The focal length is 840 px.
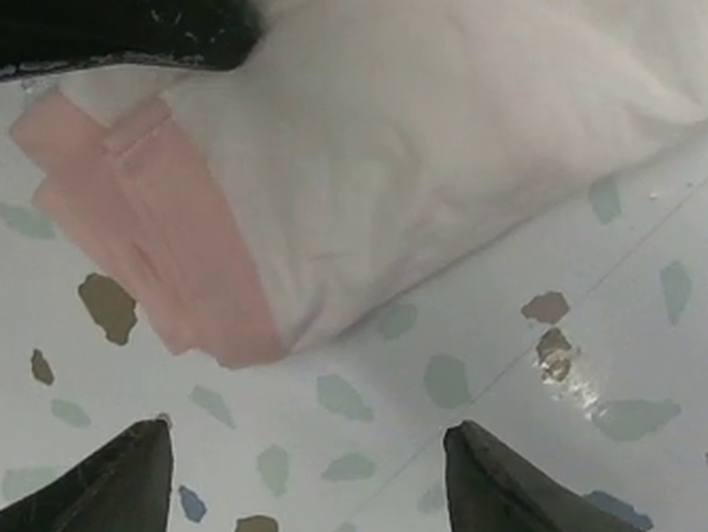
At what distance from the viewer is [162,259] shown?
0.643ft

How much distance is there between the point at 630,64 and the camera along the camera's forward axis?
160mm

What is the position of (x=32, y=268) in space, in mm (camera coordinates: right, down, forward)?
(-83, 1, 212)

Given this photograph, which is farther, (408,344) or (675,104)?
(408,344)

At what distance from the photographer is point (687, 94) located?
16.1 cm

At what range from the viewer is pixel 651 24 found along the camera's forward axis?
0.157 meters

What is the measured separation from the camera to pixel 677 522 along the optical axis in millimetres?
214

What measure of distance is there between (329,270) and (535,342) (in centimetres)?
5.6

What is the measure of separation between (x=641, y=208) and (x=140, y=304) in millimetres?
120

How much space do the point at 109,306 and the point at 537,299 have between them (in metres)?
0.107

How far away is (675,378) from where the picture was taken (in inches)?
7.99

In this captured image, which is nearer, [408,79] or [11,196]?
[408,79]

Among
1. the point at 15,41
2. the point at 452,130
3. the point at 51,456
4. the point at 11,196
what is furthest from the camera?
the point at 51,456

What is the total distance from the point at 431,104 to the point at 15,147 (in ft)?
0.339

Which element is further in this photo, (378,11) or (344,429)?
(344,429)

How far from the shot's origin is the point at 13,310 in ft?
0.709

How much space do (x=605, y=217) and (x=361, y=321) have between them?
0.203 feet

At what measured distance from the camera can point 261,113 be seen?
181 mm

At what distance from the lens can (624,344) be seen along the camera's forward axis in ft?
0.661

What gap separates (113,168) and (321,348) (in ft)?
0.218

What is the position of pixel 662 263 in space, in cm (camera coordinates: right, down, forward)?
(7.0, 0.0, 19.5)

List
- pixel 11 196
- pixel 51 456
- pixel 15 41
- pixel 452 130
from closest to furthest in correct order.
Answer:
pixel 15 41, pixel 452 130, pixel 11 196, pixel 51 456

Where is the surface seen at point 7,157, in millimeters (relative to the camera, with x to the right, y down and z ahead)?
(-85, -27, 204)
